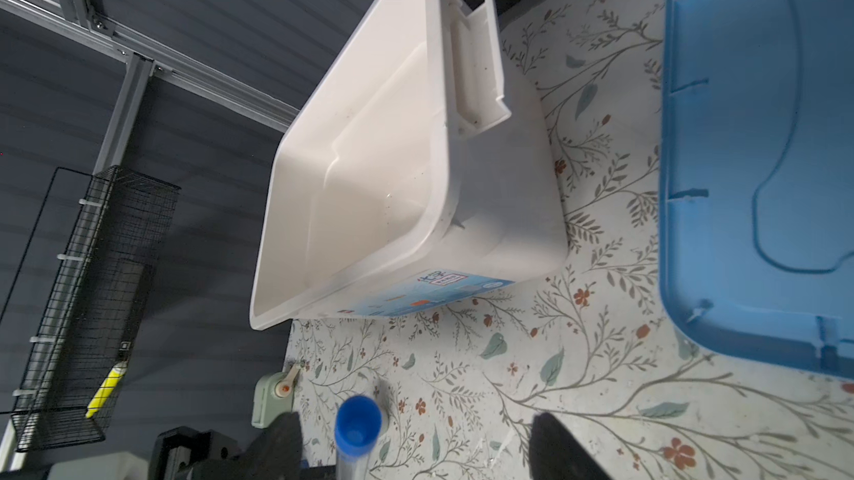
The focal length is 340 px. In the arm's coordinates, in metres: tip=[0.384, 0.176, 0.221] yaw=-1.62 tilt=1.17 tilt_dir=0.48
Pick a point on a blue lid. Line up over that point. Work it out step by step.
Blue lid: pixel (794, 178)
Going straight down, the gripper lands at: (667, 420)
Error right in the image ≈ 0.097 m
Error up in the image ≈ 0.114 m
Image right, in the arm's axes = (cos(yaw), sin(yaw)) = (cos(-1.62), sin(-1.62)) = (-0.049, -0.999)
Image up, in the arm's axes = (-sin(yaw), cos(yaw)) = (0.999, -0.049)
Move = error right * image right + error up * image up = 0.097 * (-0.049, -0.999) + 0.114 * (0.999, -0.049) = (0.109, -0.102) m
Target = tip + move = (0.384, 0.176) + (0.109, -0.102) = (0.493, 0.074) m
Length of the move = sqrt(0.109^2 + (-0.102)^2) = 0.149 m
Lined up to begin with (within 0.02 m)? 0.149 >= 0.02, so no
